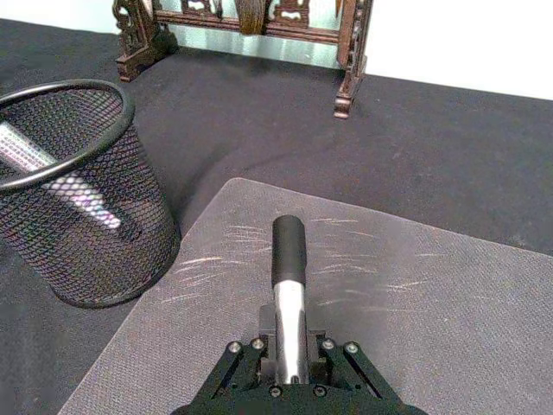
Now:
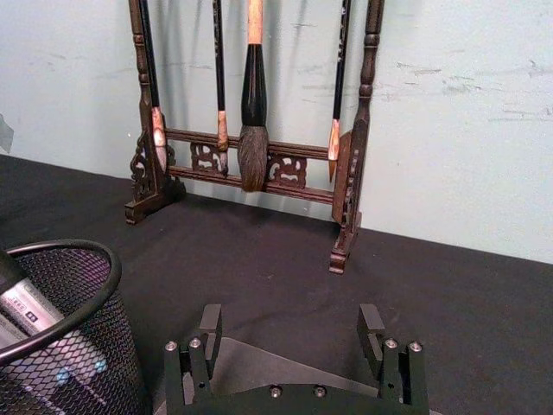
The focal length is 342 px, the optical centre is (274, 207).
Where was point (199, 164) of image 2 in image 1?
[189, 6]
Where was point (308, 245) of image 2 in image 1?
[311, 93]
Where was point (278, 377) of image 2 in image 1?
[290, 206]
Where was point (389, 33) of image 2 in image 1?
out of view
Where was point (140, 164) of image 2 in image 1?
[123, 10]
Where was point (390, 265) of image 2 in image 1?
[395, 108]
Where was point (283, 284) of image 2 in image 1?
[289, 129]
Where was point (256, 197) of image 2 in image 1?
[254, 44]
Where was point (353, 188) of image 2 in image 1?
[361, 23]
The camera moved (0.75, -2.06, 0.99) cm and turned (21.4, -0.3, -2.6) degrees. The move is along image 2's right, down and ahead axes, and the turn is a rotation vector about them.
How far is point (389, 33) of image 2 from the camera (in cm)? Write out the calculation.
Same point in image 1: out of view, so can't triangulate
Depth ≈ 31.8 cm
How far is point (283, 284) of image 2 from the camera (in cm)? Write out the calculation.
Same point in image 1: (289, 129)
Lens distortion: small
With the camera's turn undone = (289, 129) rotated by (-21.4, 0.3, 2.6) degrees = (291, 259)
Parallax in y = 259 − 284 = -25 px
Pixels from centre = 259 − 207 = 52 px
Depth = (focal length × move down − pixels from centre × move ahead) ÷ parallax = (342 × (-2.06) − 52 × 0.99) ÷ (-25) = (-704.52 − 51.48) ÷ (-25) = -756 ÷ (-25) = 30.2 cm
